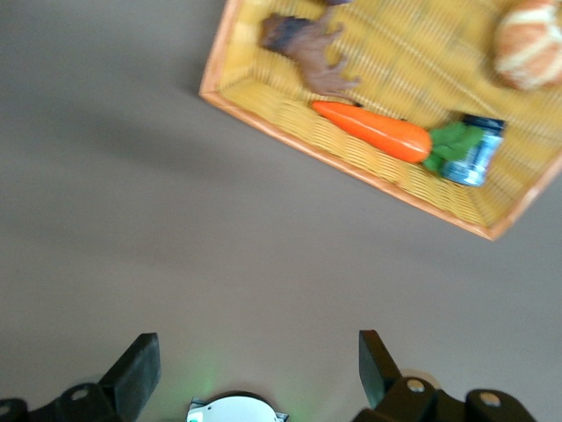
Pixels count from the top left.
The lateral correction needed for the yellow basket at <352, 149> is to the right.
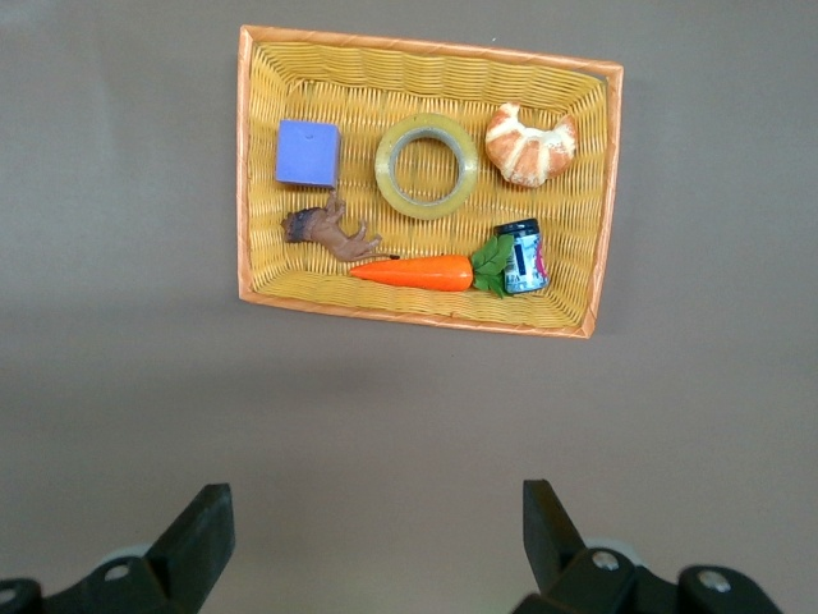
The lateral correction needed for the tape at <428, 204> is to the right.
